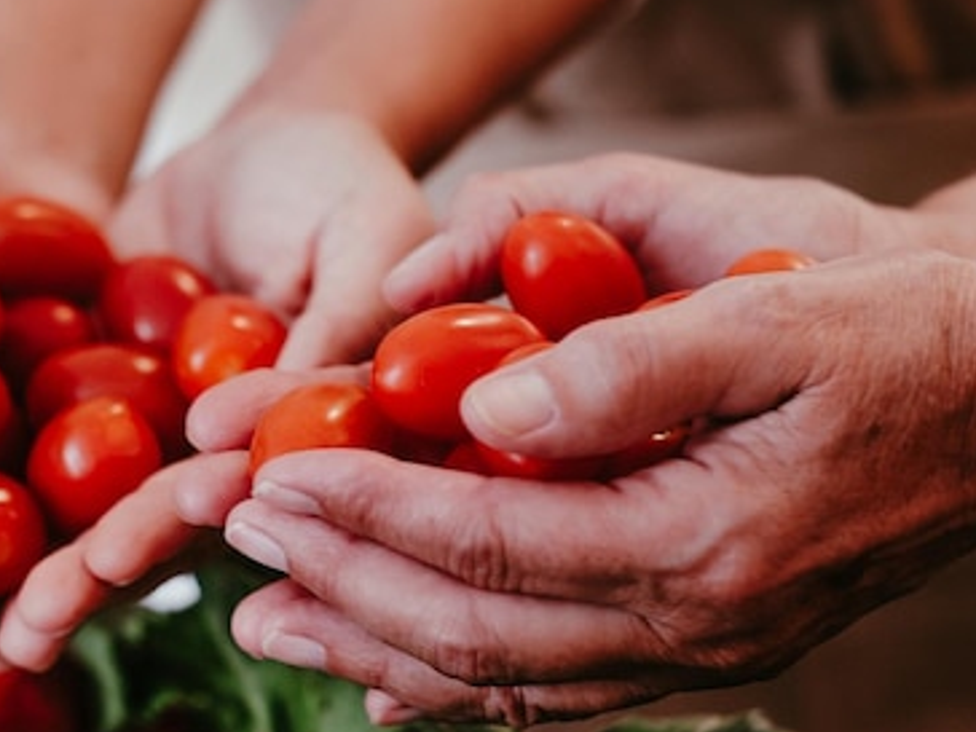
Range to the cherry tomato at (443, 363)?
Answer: 45.8 centimeters
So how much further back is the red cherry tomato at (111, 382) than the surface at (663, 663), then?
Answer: 8.4 centimeters
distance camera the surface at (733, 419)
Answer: 43.9 centimeters
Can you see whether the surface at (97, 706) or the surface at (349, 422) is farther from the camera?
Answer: the surface at (97, 706)
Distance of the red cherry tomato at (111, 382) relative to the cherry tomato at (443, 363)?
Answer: 10.2 centimeters
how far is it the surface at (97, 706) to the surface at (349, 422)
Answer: 17.8 centimeters
